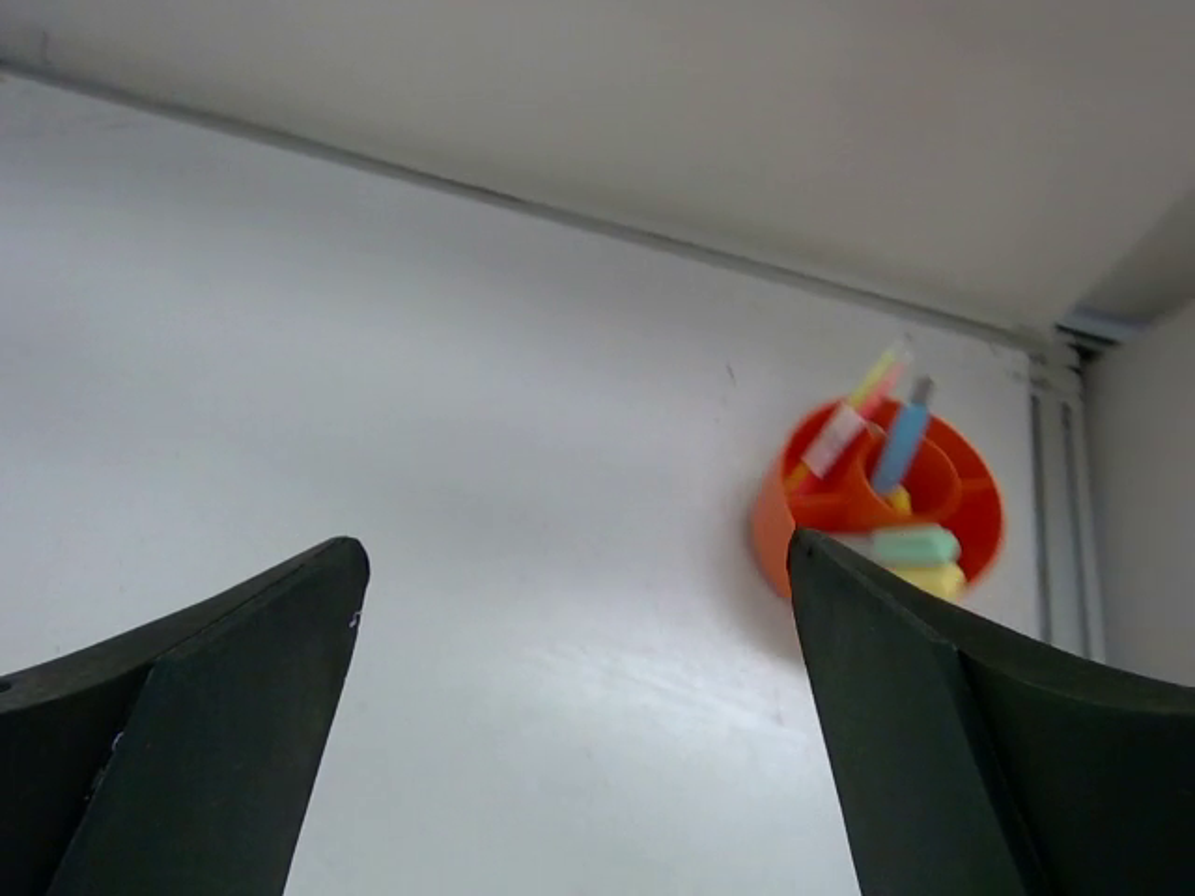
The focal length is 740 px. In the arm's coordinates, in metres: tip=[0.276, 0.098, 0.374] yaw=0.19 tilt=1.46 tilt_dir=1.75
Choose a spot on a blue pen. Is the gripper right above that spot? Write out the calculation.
Blue pen: at (910, 424)
Spot straight below the gripper: (541, 807)
Gap right in the picture: about 0.217 m
Gap up in the picture: about 0.200 m
Picture right, in the arm's axes = (cos(yaw), sin(yaw)) = (cos(0.19), sin(0.19)) = (0.982, 0.189)
Picture up, in the arm's axes = (-sin(yaw), cos(yaw)) = (-0.189, 0.982)
Move = gap right * picture right + gap up * picture up = 0.217 * (0.982, 0.189) + 0.200 * (-0.189, 0.982) = (0.175, 0.237) m
New position = tip + move = (0.276, 0.098) + (0.175, 0.237) = (0.451, 0.335) m
Length of the move = sqrt(0.175^2 + 0.237^2) = 0.295 m
Lined up (within 0.02 m)? 0.295 >= 0.02, so no
